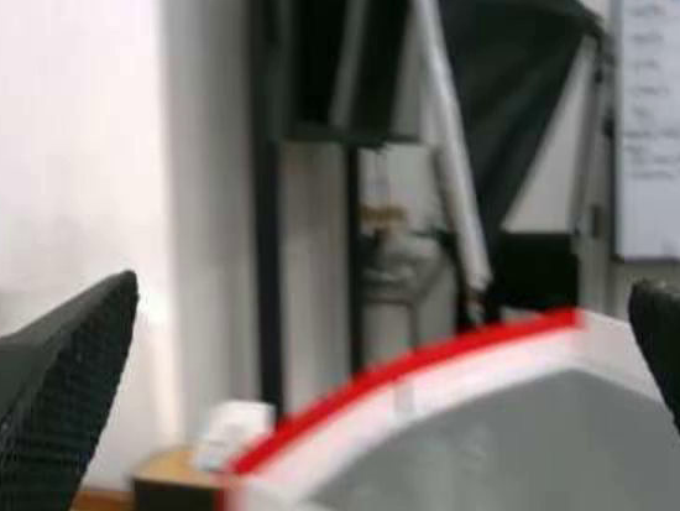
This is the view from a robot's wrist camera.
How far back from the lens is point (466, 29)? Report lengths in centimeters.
The distance between the camera and point (466, 29) comes out to 116.7 cm.
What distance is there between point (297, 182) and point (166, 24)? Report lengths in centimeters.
The distance of point (297, 182) from point (166, 24) is about 40.4 cm.
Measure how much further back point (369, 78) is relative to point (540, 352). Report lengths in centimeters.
The depth of point (369, 78) exceeds that of point (540, 352) by 78.6 cm.
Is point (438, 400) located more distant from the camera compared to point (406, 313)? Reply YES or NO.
NO
